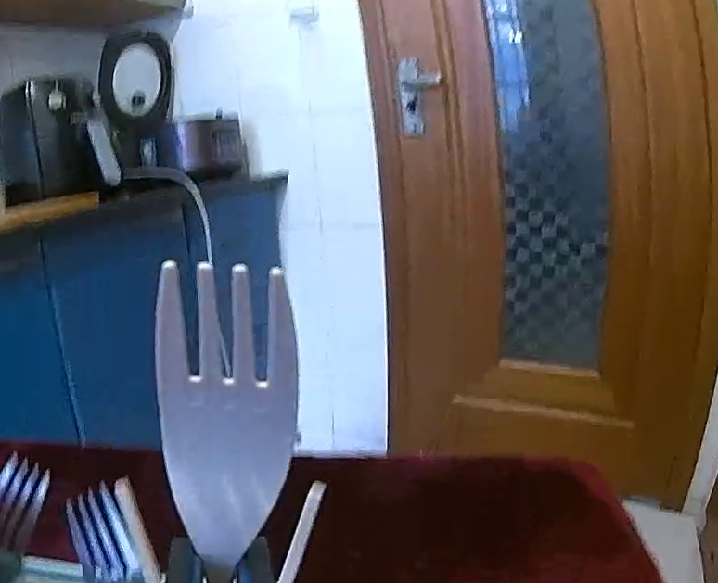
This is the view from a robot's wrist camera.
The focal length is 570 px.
Given the spot at pixel <163, 149> and the fork seen at <227, 399>, return the one closer to the camera. fork seen at <227, 399>
Ranking the spot at pixel <289, 397> and the spot at pixel <402, 44> by distance from the camera, which comes out farther? spot at pixel <402, 44>
Please identify which of the spot at pixel <333, 480> and the spot at pixel <288, 154> is nearest the camera. spot at pixel <333, 480>
